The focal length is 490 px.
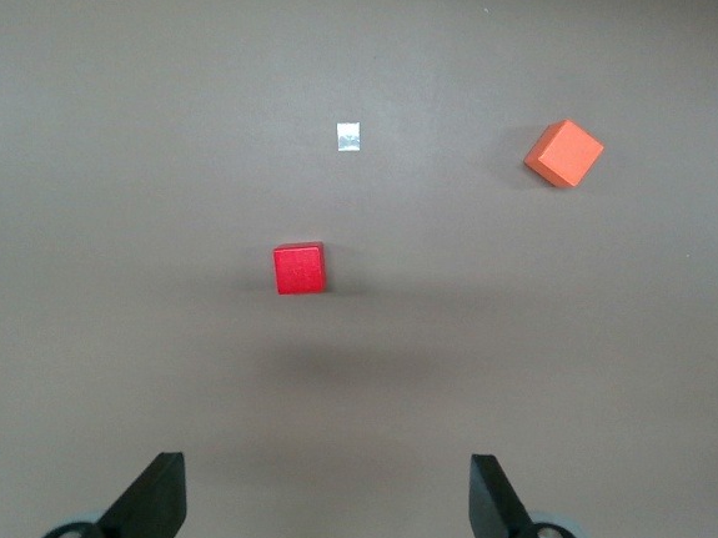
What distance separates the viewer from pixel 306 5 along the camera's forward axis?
1.664ft

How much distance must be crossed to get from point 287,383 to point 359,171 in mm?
264

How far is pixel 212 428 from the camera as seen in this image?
59.3 centimetres

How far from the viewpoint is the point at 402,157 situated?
1.752ft

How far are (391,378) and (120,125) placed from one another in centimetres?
41.9

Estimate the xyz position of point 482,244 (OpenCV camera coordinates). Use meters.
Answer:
(0.140, -0.028, 0.550)

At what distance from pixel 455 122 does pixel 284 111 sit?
18.5 cm

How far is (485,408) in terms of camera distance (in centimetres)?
58.5

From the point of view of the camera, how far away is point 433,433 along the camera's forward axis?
591mm

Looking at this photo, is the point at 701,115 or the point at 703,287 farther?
the point at 703,287

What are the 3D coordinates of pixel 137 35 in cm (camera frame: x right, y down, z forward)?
(-23.3, -24.6, 51.4)

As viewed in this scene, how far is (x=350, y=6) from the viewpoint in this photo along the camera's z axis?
0.507 metres

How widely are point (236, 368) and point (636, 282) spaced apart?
480mm

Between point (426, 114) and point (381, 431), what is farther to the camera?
point (381, 431)

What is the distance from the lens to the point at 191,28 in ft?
1.680

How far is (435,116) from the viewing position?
526 millimetres

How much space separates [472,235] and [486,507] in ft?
1.449

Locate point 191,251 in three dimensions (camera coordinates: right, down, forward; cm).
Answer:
(-19.2, -2.0, 55.4)

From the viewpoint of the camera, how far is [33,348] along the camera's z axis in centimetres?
57.7

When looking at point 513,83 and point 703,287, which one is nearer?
point 513,83

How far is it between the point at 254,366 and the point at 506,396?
0.307 metres
